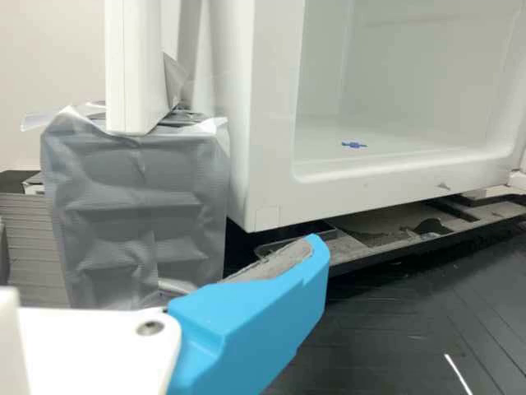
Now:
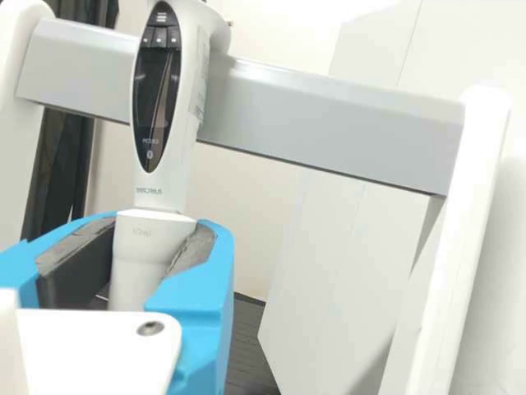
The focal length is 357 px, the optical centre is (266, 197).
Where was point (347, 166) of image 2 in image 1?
out of view
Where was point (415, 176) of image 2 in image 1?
out of view
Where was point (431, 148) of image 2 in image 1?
out of view
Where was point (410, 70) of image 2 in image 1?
out of view
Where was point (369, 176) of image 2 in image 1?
out of view
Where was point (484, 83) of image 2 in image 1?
out of view
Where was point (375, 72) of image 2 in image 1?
out of view
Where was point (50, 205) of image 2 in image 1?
out of view
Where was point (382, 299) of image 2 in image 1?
out of view
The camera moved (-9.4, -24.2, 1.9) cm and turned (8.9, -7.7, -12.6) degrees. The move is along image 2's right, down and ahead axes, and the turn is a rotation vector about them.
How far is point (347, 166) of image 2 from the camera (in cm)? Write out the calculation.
In image 1: out of view, so can't triangulate
Estimated depth ≈ 19.4 cm
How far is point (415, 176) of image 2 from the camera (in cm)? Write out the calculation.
In image 1: out of view, so can't triangulate
Estimated depth ≈ 19.0 cm
